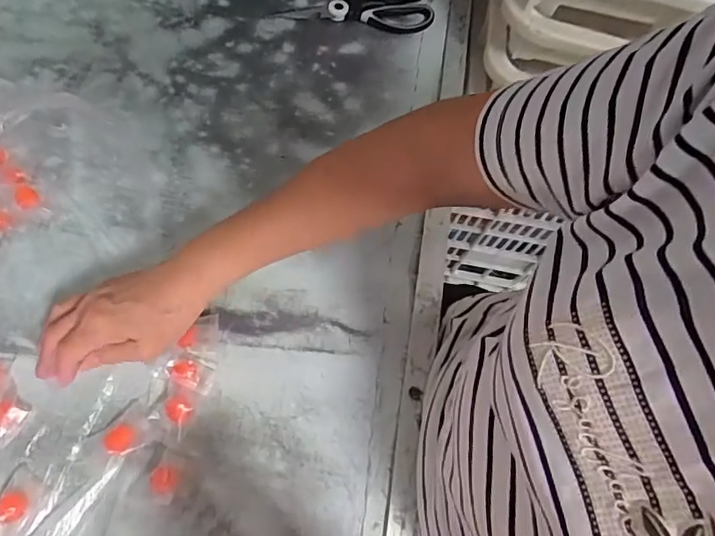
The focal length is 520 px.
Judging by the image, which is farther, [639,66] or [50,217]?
[50,217]

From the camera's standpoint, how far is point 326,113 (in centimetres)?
56.3

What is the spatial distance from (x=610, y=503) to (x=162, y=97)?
20.48 inches

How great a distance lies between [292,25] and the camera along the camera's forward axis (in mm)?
599

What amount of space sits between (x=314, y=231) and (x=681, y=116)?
0.222m

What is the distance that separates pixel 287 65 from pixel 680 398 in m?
0.487

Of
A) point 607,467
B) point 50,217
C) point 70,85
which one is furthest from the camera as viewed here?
point 70,85

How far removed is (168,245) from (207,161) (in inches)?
3.94

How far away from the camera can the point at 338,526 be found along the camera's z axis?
1.336 ft

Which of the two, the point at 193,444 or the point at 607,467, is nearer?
the point at 607,467

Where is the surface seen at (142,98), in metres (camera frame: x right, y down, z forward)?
(-0.235, -0.185, 0.534)

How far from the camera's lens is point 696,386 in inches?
9.01

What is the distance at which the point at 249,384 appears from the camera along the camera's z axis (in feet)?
1.427

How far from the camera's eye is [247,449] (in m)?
0.416

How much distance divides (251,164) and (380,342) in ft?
0.727

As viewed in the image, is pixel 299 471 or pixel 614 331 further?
pixel 299 471

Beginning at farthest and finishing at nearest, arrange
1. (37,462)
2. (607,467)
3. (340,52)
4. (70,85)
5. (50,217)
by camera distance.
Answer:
(340,52) → (70,85) → (50,217) → (37,462) → (607,467)

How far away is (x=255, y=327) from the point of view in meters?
0.453

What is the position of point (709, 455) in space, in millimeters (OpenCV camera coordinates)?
(134, 72, 226)

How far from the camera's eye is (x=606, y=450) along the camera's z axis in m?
0.256

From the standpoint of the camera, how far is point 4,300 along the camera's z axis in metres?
0.424

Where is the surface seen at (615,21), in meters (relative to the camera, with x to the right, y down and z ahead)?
(0.245, -0.241, 0.540)

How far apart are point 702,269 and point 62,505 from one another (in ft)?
1.404
